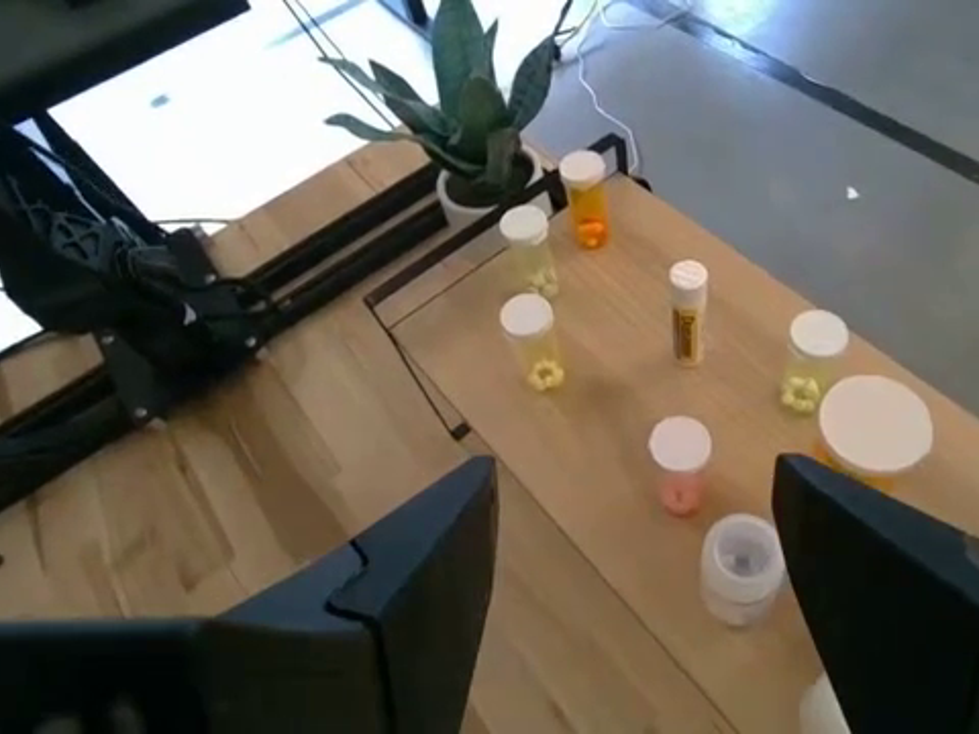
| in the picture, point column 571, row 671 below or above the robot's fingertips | below |
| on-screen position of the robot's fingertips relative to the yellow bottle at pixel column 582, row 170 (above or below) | below |
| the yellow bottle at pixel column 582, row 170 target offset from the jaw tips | left by 1.1 centimetres, up by 2.9 centimetres, forward by 31.3 centimetres |
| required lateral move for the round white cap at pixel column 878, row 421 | right |
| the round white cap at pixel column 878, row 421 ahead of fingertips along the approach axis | 15.4 centimetres |
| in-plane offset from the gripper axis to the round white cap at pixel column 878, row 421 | right by 11.3 centimetres, down by 6.1 centimetres |
